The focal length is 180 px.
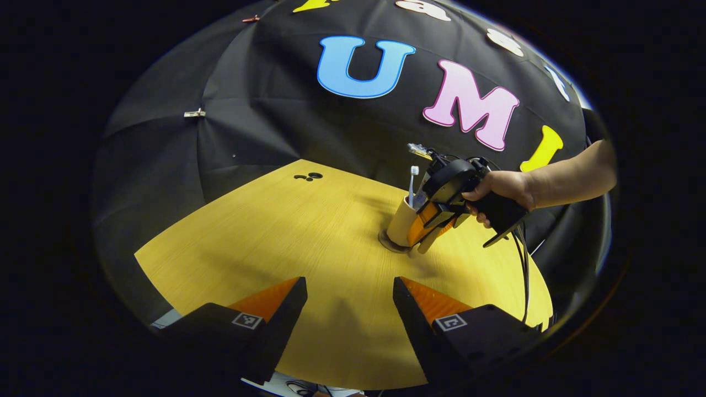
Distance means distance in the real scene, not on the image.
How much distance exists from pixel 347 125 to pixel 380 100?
6.43 inches

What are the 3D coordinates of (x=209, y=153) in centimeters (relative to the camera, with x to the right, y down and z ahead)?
(-55.9, -22.1, 49.0)

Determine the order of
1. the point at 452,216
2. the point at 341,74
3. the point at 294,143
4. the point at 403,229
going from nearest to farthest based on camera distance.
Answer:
the point at 452,216 < the point at 403,229 < the point at 341,74 < the point at 294,143

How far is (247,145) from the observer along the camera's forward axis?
1.926ft

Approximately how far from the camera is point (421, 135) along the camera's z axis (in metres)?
0.550

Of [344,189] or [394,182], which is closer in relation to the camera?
[344,189]

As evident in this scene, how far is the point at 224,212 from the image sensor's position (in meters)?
0.326

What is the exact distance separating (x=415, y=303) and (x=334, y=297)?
175 mm

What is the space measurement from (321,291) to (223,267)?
0.170 meters

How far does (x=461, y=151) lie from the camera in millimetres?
544

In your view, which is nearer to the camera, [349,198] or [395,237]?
[395,237]

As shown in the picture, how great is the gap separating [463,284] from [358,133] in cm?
62.1

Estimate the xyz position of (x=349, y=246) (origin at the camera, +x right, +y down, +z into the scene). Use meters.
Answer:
(-0.008, 0.101, 0.353)

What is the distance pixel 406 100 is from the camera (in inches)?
18.89

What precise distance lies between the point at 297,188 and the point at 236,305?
45.9 centimetres

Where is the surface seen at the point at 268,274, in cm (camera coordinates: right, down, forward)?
(-13.5, 13.0, 23.9)

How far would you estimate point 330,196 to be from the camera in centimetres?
52.2

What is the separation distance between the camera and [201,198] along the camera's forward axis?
0.507 meters

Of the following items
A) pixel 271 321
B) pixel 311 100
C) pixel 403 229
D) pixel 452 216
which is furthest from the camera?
pixel 311 100

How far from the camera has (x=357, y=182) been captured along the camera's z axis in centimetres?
66.4

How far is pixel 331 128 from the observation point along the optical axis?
60.5 centimetres

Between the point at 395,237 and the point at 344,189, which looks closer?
the point at 395,237

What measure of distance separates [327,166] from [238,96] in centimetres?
53.3
